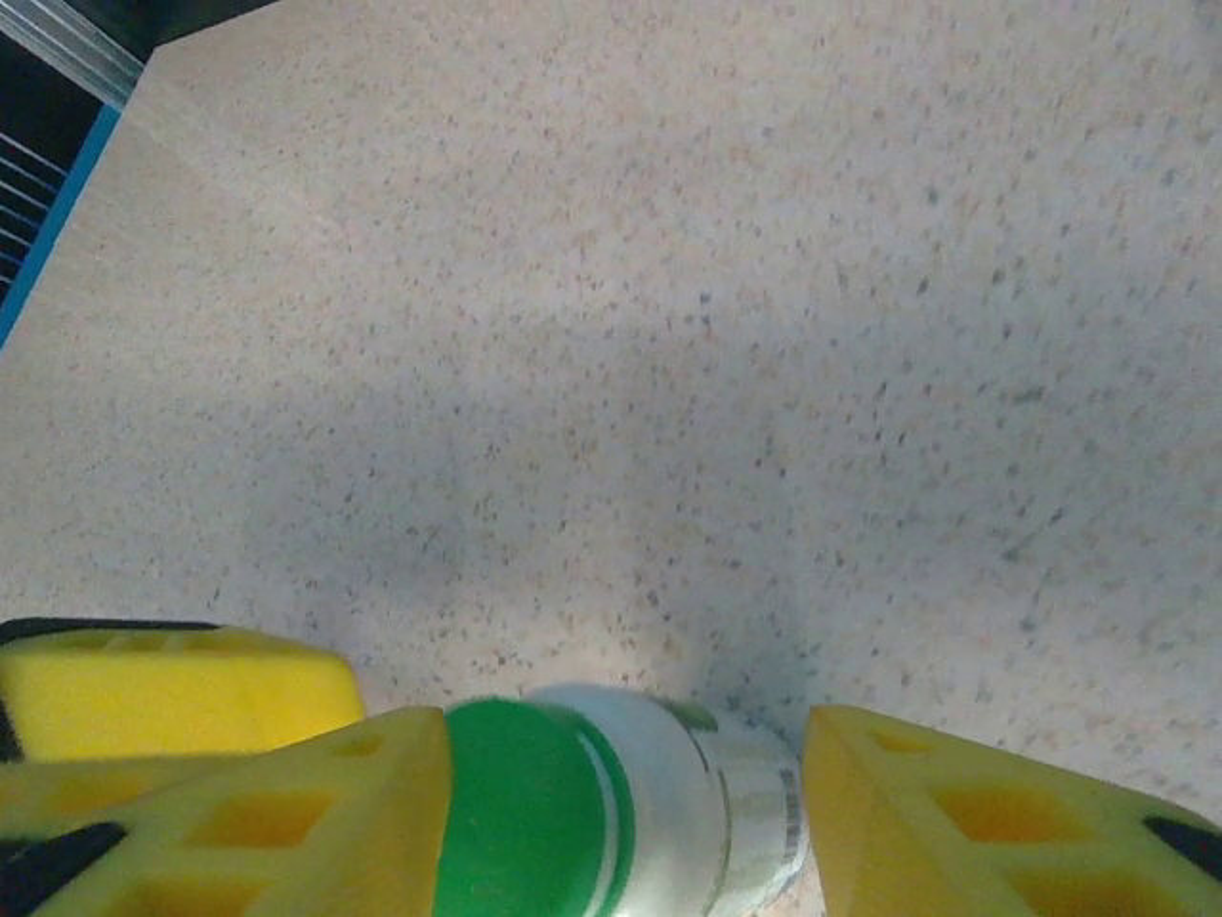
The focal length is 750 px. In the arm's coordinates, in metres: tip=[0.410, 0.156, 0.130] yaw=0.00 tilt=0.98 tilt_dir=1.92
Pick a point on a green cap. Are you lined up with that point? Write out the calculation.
Green cap: pixel (524, 851)
Going straight down, the gripper lands at: (845, 778)
Offset right in the image ≈ -0.021 m
Offset up in the image ≈ -0.013 m
Image right, in the arm's axes = (cos(yaw), sin(yaw)) = (cos(0.00), sin(0.00)) = (1.000, 0.000)
Image up, in the arm's axes = (-sin(yaw), cos(yaw)) = (0.000, 1.000)
Move = offset right × image right + offset up × image up = -0.021 × (1.000, 0.000) + (-0.013) × (0.000, 1.000) = (-0.021, -0.013) m
Target = tip + move = (0.410, 0.156) + (-0.021, -0.013) = (0.389, 0.143) m
Length of the move = √((-0.021)² + (-0.013)²) = 0.025 m
Lined up (within 0.02 m)? 0.025 ≥ 0.02, so no
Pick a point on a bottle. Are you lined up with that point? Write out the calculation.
Bottle: pixel (604, 801)
Going straight down, the gripper lands at: (845, 778)
Offset right in the image ≈ -0.014 m
Offset up in the image ≈ -0.007 m
Image right, in the arm's axes = (cos(yaw), sin(yaw)) = (cos(0.00), sin(0.00)) = (1.000, 0.000)
Image up, in the arm's axes = (-sin(yaw), cos(yaw)) = (0.000, 1.000)
Move = offset right × image right + offset up × image up = -0.014 × (1.000, 0.000) + (-0.007) × (0.000, 1.000) = (-0.014, -0.007) m
Target = tip + move = (0.410, 0.156) + (-0.014, -0.007) = (0.396, 0.149) m
Length of the move = √((-0.014)² + (-0.007)²) = 0.016 m
Lined up (within 0.02 m)? 0.016 < 0.02, so yes
